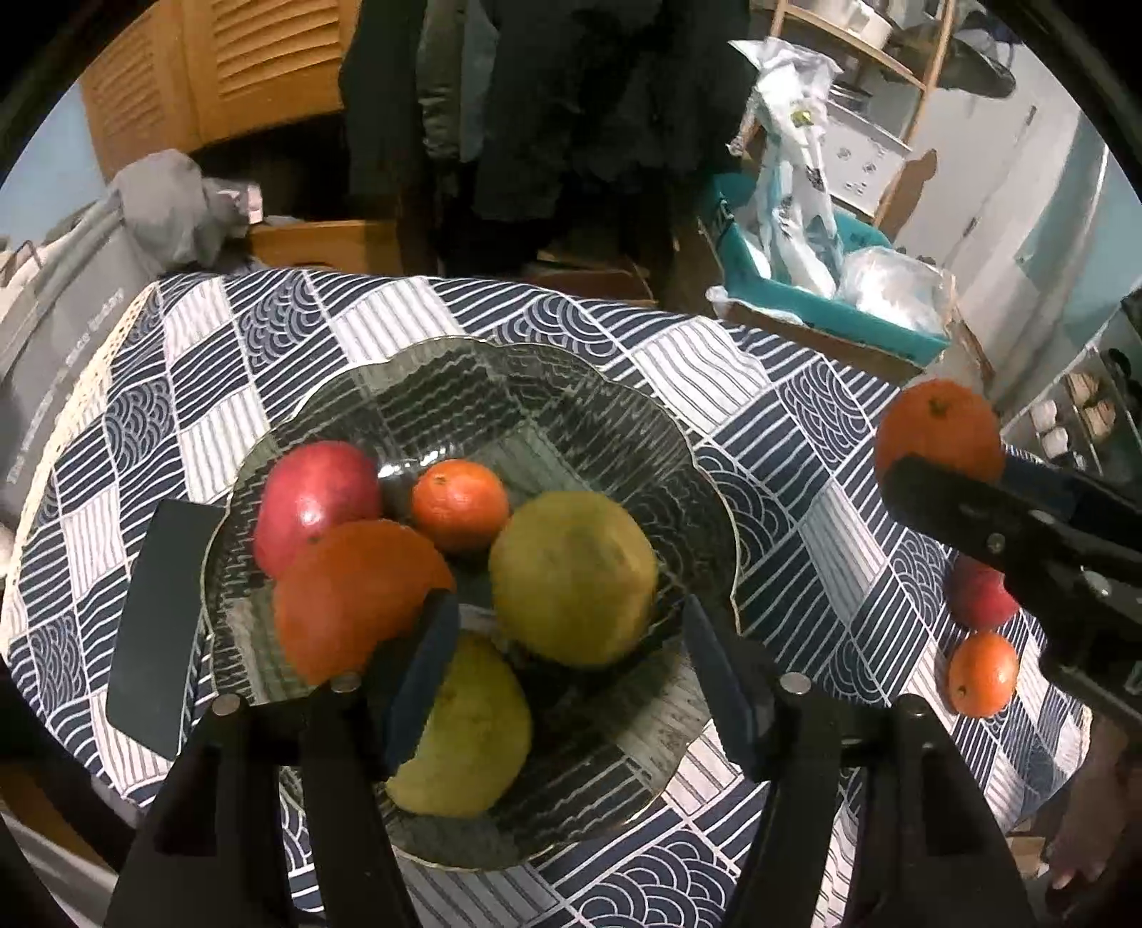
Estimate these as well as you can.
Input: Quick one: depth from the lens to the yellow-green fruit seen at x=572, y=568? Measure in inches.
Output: 5.9
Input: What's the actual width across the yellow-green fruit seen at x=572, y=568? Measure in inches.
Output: 2.4
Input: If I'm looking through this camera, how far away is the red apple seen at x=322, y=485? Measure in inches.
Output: 6.3
